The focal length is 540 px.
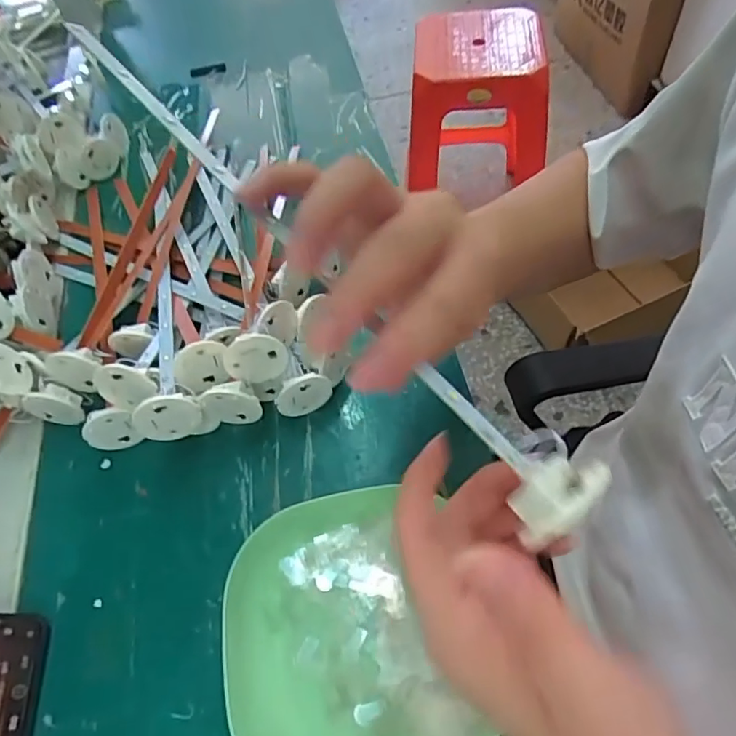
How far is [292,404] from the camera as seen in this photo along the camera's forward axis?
1.198 ft

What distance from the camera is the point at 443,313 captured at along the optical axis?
0.206m

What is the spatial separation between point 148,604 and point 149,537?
0.039 m

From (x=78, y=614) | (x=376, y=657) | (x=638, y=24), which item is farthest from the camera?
(x=638, y=24)

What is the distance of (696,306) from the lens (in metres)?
0.258

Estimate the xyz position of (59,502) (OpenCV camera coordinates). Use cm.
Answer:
(-20.3, 8.9, 36.5)

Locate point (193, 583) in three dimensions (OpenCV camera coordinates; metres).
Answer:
(-0.104, 0.129, 0.326)

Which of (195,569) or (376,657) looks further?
(195,569)

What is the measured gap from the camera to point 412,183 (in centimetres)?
123.2

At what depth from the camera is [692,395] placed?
0.261 m

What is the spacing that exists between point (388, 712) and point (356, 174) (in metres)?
0.258

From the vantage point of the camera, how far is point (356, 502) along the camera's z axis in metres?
0.320

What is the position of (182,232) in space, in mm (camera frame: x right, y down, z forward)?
(-157, -114, 466)

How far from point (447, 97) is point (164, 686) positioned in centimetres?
106.5

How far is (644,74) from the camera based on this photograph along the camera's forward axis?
141.2 centimetres

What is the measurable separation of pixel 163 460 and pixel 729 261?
0.344 m

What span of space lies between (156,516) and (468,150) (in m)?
1.529

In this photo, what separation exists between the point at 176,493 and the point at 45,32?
699mm

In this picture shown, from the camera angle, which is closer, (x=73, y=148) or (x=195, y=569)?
(x=195, y=569)

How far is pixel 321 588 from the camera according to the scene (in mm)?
314

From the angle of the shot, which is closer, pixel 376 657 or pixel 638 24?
pixel 376 657

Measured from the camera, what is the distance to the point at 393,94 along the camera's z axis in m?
1.708

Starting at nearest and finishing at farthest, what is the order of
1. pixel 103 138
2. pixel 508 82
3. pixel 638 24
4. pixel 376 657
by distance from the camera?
pixel 376 657
pixel 103 138
pixel 508 82
pixel 638 24
